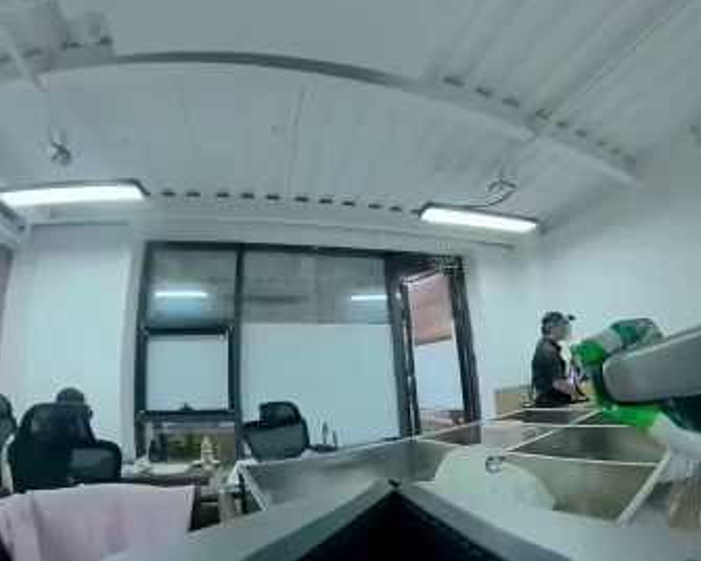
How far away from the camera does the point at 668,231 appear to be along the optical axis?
6.626ft

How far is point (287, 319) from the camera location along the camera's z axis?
3.178 m

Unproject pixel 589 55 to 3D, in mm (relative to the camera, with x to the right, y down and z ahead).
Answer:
(1459, -1544, 1520)

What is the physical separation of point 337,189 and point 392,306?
1366 millimetres

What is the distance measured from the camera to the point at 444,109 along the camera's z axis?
6.204 feet

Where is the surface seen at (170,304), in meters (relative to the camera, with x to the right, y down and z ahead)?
(-1.760, 0.196, 2.956)

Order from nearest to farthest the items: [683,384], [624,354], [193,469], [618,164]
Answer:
[683,384] < [624,354] < [193,469] < [618,164]

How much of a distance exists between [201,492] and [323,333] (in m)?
2.821

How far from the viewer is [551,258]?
337.0 cm

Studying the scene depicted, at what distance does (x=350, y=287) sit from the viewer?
3.451 meters

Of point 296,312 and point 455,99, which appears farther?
point 296,312

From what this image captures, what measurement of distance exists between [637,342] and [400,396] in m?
3.209

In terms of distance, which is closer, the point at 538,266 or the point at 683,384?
the point at 683,384

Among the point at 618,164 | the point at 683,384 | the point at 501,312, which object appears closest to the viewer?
the point at 683,384

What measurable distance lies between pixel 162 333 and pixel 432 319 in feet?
9.226

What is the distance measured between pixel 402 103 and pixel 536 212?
7.875ft

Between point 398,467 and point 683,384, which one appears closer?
point 683,384

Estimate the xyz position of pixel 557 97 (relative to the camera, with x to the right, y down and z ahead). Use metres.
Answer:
(1.462, -1.423, 1.917)

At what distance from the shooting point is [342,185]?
2965mm

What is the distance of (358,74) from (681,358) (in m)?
2.015

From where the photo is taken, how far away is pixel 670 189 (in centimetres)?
198.8

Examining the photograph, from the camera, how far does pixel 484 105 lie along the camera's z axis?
6.399 feet

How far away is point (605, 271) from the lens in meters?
2.668
